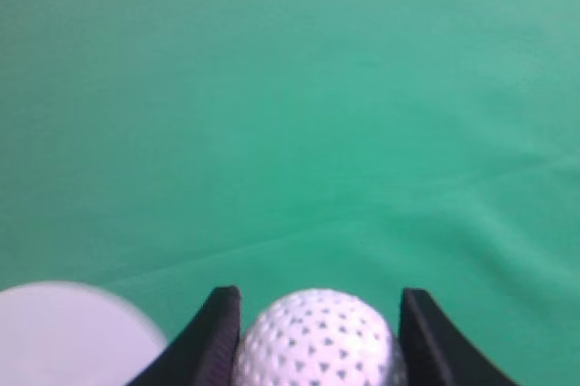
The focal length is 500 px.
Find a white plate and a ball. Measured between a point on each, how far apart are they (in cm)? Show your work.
White plate: pixel (58, 361), depth ≈ 24.8 cm
Ball: pixel (320, 372), depth ≈ 9.5 cm
Difference across the image ≈ 13.4 cm
Depth difference = 24.8 − 9.5 = 15.3 cm
Distance = √(difference across the image² + depth difference²) = √(13.4² + 15.3²) = 20.3 cm
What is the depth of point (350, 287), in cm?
24.6
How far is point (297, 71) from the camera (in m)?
0.239
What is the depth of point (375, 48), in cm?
23.7
